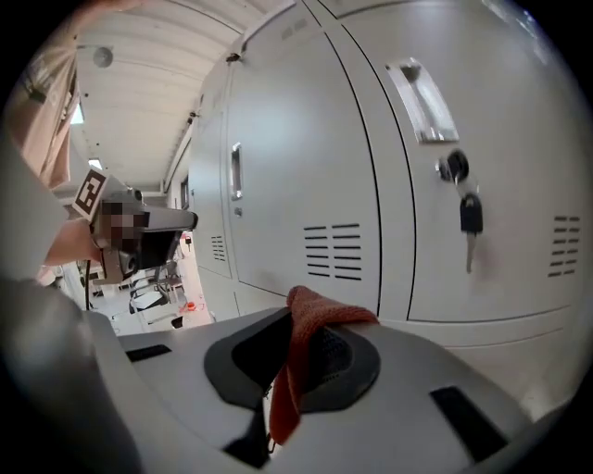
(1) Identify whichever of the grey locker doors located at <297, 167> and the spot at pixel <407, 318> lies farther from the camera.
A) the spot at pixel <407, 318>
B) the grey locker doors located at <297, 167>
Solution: B) the grey locker doors located at <297, 167>
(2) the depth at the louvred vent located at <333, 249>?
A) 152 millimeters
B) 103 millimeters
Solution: A) 152 millimeters
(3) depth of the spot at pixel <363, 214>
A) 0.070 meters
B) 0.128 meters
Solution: B) 0.128 meters
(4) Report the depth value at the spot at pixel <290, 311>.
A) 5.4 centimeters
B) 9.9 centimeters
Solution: B) 9.9 centimeters
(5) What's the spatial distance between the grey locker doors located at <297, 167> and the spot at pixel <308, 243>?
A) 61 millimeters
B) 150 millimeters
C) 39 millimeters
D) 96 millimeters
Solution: D) 96 millimeters
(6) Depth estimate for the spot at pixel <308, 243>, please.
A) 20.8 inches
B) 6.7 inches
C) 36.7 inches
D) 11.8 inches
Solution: B) 6.7 inches
